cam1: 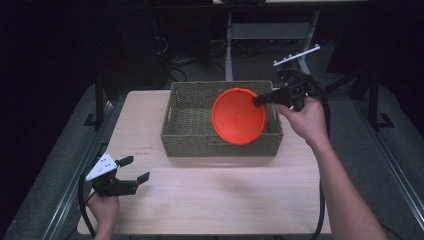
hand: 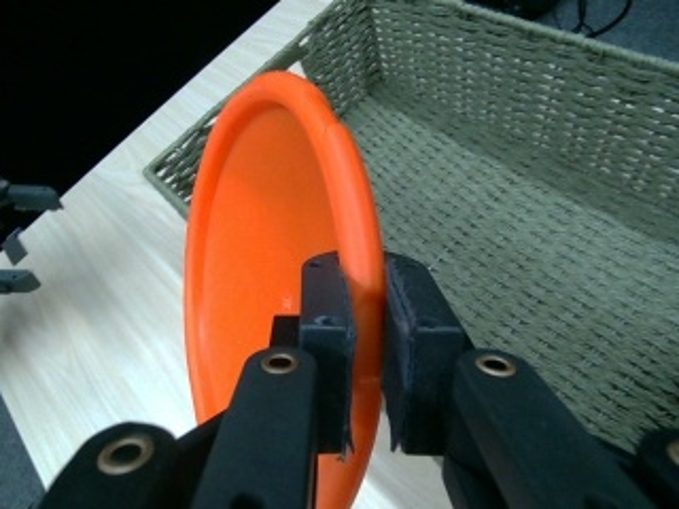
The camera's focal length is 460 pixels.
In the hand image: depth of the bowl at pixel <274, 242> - 6.7 inches
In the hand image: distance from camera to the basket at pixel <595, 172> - 15.2 inches
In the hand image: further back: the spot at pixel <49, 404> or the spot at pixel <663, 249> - the spot at pixel <49, 404>
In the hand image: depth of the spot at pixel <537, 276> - 14.2 inches
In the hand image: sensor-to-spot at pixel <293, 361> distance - 2.7 inches
